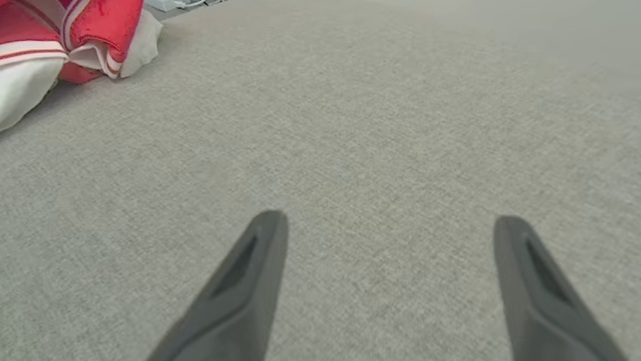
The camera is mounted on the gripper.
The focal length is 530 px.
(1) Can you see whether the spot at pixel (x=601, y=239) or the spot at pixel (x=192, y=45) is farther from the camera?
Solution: the spot at pixel (x=192, y=45)
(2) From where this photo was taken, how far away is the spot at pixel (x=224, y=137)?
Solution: approximately 0.29 meters
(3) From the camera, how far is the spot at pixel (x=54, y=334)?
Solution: approximately 0.20 meters
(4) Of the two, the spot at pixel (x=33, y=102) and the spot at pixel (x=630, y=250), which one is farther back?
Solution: the spot at pixel (x=33, y=102)
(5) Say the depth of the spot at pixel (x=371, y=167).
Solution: approximately 0.24 meters
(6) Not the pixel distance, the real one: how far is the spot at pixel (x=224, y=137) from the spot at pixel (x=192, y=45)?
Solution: approximately 0.16 meters
